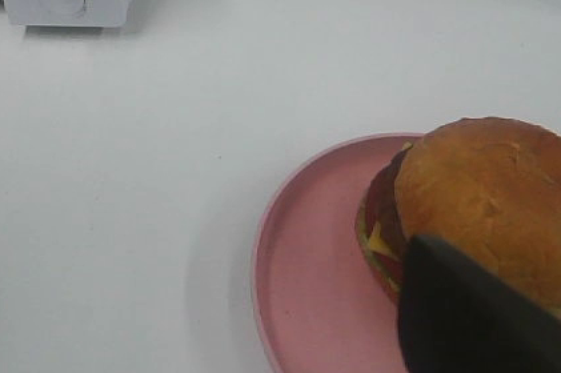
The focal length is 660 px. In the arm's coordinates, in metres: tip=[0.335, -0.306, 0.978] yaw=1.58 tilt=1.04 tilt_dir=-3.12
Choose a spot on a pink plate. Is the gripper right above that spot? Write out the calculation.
Pink plate: pixel (320, 289)
Where the gripper would land: below the image
Error right in the image ≈ 0.068 m
Error up in the image ≈ 0.096 m
Image right, in the arm's axes = (cos(yaw), sin(yaw)) = (cos(1.58), sin(1.58)) = (-0.009, 1.000)
Image up, in the arm's axes = (-sin(yaw), cos(yaw)) = (-1.000, -0.009)
Move = error right · image right + error up · image up = 0.068 · (-0.009, 1.000) + 0.096 · (-1.000, -0.009) = (-0.097, 0.067) m
Target = tip + move = (0.335, -0.306) + (-0.097, 0.067) = (0.238, -0.239) m
Distance to move = √((-0.097)² + 0.067²) = 0.118 m
Lined up (within 0.02 m)? 0.118 ≥ 0.02, so no
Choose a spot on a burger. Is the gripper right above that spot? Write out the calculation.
Burger: pixel (500, 200)
Where the gripper would land: below the image
Error right in the image ≈ 0.135 m
Error up in the image ≈ 0.100 m
Image right, in the arm's axes = (cos(yaw), sin(yaw)) = (cos(1.58), sin(1.58)) = (-0.009, 1.000)
Image up, in the arm's axes = (-sin(yaw), cos(yaw)) = (-1.000, -0.009)
Move = error right · image right + error up · image up = 0.135 · (-0.009, 1.000) + 0.100 · (-1.000, -0.009) = (-0.101, 0.134) m
Target = tip + move = (0.335, -0.306) + (-0.101, 0.134) = (0.234, -0.172) m
Distance to move = √((-0.101)² + 0.134²) = 0.168 m
Lined up (within 0.02 m)? 0.168 ≥ 0.02, so no
